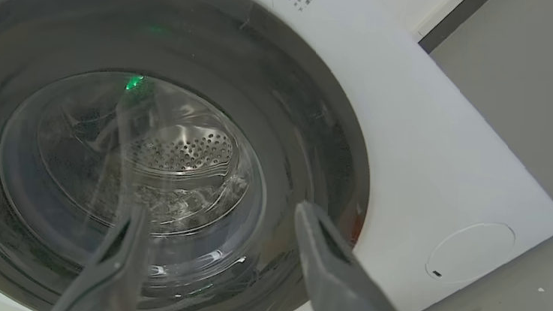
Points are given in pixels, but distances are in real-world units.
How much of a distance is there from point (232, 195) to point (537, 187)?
36.3 centimetres

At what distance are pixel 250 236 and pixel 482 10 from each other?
83.1 cm

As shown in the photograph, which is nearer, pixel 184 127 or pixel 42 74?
pixel 42 74

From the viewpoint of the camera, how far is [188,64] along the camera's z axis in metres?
0.31

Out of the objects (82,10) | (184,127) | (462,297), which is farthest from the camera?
(462,297)

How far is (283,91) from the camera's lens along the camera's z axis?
326 millimetres

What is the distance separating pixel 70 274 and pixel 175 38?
1.145 feet

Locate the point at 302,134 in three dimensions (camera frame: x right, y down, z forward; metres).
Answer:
(0.022, -0.020, 0.354)

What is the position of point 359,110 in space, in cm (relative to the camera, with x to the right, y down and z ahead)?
(8.0, -4.4, 38.9)

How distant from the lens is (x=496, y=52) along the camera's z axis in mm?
845

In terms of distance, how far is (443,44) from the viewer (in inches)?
39.30

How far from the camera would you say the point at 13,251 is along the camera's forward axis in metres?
0.41

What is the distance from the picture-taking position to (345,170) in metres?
0.37

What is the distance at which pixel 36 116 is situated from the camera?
0.35 metres

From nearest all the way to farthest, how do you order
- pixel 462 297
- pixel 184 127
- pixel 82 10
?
pixel 82 10 < pixel 184 127 < pixel 462 297

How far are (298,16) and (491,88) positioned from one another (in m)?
0.61

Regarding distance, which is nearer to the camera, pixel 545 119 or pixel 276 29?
pixel 276 29

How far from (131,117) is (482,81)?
0.72 metres

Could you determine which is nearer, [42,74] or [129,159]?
[42,74]

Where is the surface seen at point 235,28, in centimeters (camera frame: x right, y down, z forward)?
(-3.2, -9.6, 29.0)

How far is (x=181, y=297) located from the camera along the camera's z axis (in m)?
0.49

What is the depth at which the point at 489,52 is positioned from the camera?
2.820 ft

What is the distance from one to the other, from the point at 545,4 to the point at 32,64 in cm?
91.9
